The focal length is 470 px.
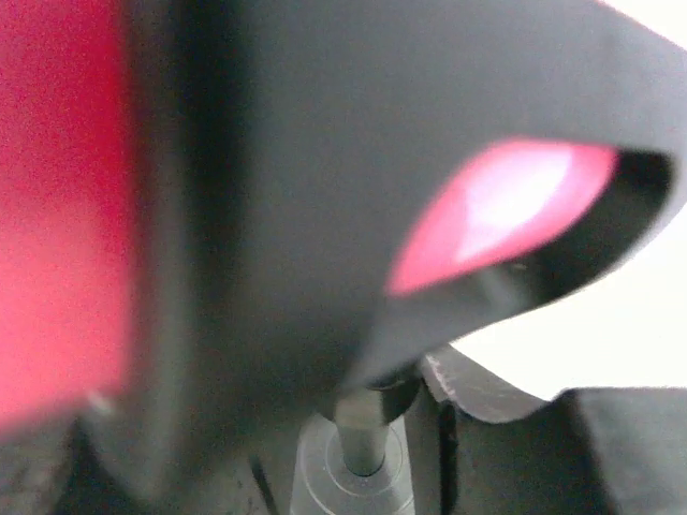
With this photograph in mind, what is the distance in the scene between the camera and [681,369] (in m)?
0.233

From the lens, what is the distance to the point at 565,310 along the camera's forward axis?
248 millimetres

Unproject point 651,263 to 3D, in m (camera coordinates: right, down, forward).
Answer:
(0.183, 0.003, 0.267)

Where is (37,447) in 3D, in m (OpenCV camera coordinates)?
(-0.022, 0.014, 0.033)

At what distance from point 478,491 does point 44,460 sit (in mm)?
45

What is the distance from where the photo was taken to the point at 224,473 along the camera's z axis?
56 mm

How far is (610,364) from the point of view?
0.765 feet

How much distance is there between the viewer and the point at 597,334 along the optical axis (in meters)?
0.243

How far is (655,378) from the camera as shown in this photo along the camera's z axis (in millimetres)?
230

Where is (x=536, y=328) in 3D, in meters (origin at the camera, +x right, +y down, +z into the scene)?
(0.103, 0.038, 0.242)

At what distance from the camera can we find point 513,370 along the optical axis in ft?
0.757

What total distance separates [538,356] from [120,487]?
233 mm

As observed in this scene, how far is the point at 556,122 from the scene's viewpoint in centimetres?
6.3

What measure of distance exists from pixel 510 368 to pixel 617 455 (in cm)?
21.6

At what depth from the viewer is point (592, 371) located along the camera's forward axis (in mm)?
231
